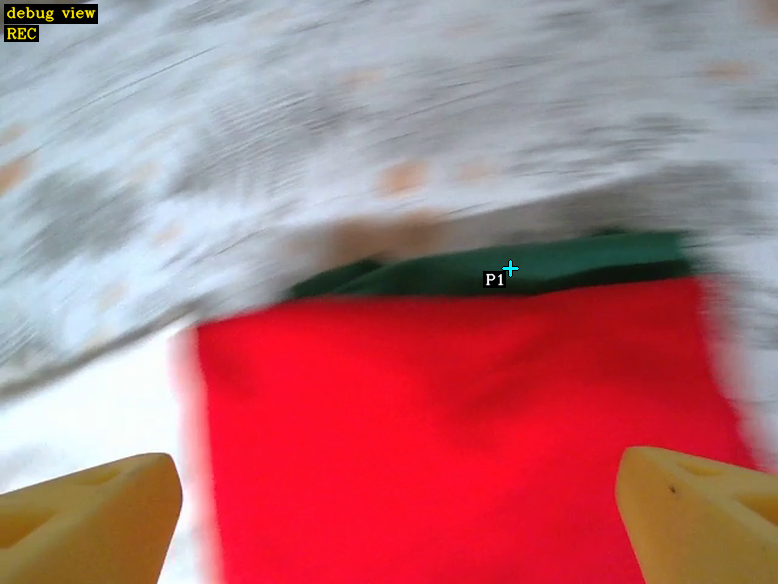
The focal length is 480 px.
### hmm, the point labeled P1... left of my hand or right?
right

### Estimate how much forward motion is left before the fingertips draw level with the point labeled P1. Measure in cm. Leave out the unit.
15.7

